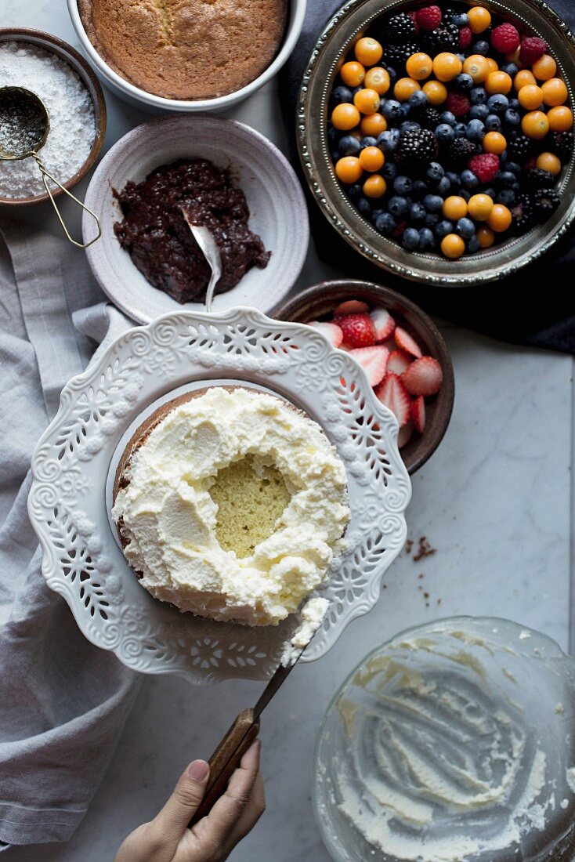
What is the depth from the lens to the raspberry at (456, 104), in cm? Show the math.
Edge pixels: (457, 92), (457, 117)
Real size across the line of sight ≈ 2.0 cm
Size in the image = 117 - 92 = 25 px
Focal length ≈ 1420 px
Depth = focal length * real size / size in the image = 1420 * 2.0 / 25 = 113.6 cm
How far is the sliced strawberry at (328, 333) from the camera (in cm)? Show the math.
Edge pixels: (311, 321), (341, 346)
Real size across the line of sight ≈ 3.0 cm
Size in the image = sqrt((341 - 311)^2 + (346 - 321)^2) = 39 px
Depth = focal length * real size / size in the image = 1420 * 3.0 / 39 = 109.2 cm
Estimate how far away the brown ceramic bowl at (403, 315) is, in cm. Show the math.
Edge pixels: (283, 299), (426, 462)
Real size across the line of sight ≈ 16.8 cm
Size in the image = sqrt((426 - 283)^2 + (462 - 299)^2) = 217 px
Depth = focal length * real size / size in the image = 1420 * 16.8 / 217 = 109.9 cm
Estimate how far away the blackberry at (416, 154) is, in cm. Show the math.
Edge pixels: (416, 129), (416, 174)
Real size across the line of sight ≈ 3.4 cm
Size in the image = 174 - 129 = 45 px
Depth = focal length * real size / size in the image = 1420 * 3.4 / 45 = 107.3 cm
